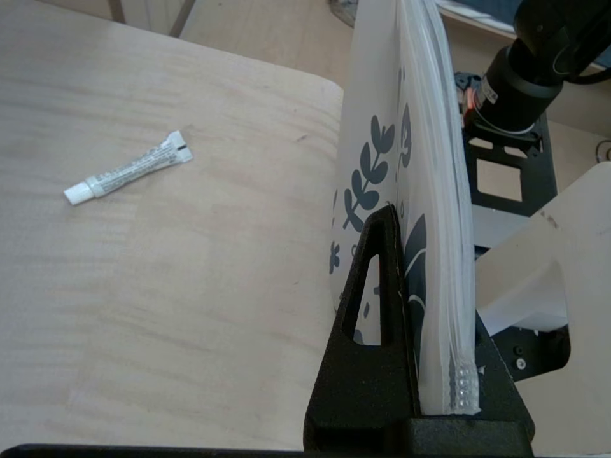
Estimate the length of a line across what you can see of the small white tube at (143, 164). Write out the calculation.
Actual size ≈ 7.6 cm
Opposite edges: (69, 202), (186, 143)
Size in pixels = sqrt((186 - 69)^2 + (202 - 143)^2) = 131 px
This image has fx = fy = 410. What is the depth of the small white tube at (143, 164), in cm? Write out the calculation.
Distance = focal length * actual size / size in pixels = 410 * 7.6 / 131 = 23.8 cm
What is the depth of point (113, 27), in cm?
30.2
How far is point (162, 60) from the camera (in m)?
0.303
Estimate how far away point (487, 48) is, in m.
1.306
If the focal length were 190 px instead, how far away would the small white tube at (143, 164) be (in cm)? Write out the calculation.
Distance = focal length * actual size / size in pixels = 190 * 7.6 / 131 = 11.0 cm
